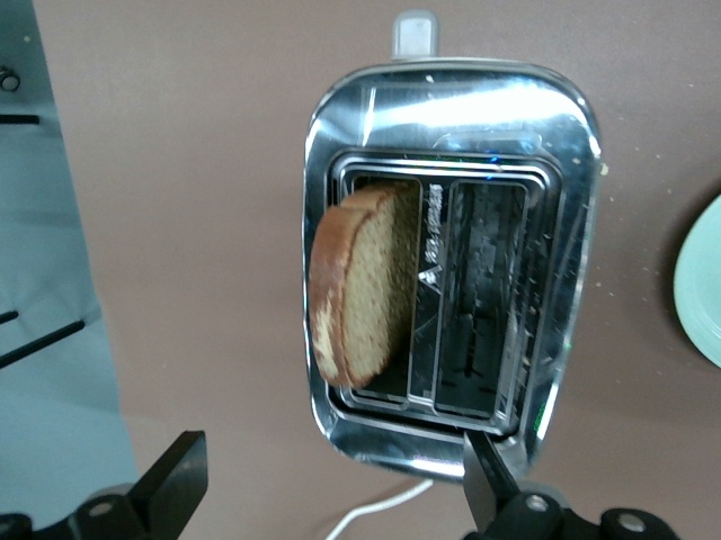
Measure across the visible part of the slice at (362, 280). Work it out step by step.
Real size ≈ 10.8 cm
Edges: (358, 387), (366, 187)
Size in the image = sqrt((366 - 358)^2 + (387 - 187)^2) = 200 px
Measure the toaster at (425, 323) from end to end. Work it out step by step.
Real size ≈ 24.5 cm
Edges: (401, 470), (470, 58)
Size in the image = sqrt((470 - 401)^2 + (470 - 58)^2) = 418 px
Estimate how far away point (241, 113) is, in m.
0.434
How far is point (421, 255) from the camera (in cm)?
23.6
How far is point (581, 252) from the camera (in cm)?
21.5
